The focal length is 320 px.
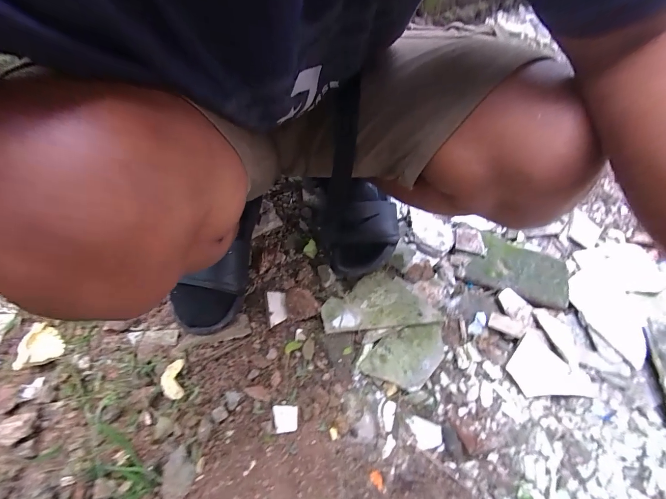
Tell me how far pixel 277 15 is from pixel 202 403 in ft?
1.482

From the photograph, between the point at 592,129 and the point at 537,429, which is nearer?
the point at 592,129

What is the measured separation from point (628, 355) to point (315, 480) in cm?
51.2

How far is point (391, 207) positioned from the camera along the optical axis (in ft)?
1.941

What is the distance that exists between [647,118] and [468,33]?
0.175 metres

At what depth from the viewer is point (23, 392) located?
41.1 cm

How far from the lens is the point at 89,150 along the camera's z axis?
13.4cm

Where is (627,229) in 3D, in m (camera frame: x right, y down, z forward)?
(0.601, -0.041, 0.658)

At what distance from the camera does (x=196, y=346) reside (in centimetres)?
46.8

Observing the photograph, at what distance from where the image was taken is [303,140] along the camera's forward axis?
0.407 metres

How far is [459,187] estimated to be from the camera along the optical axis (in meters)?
0.276

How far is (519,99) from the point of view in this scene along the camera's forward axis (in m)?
0.241

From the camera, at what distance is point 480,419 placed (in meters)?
0.439

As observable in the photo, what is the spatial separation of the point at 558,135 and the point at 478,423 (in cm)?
38.1

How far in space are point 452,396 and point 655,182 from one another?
378mm

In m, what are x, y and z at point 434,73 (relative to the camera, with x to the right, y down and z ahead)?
(0.090, -0.157, 0.287)

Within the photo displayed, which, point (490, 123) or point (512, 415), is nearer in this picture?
point (490, 123)

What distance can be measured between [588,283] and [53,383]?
0.857 m

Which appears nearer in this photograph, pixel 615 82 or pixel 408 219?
pixel 615 82

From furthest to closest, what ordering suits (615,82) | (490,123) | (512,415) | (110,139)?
(512,415) > (490,123) > (615,82) > (110,139)

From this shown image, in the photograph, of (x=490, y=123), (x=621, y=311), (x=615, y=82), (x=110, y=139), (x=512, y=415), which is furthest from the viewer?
(x=621, y=311)

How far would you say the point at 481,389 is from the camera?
18.26 inches

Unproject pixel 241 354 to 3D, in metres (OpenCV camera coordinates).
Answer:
(-0.136, 0.155, 0.478)
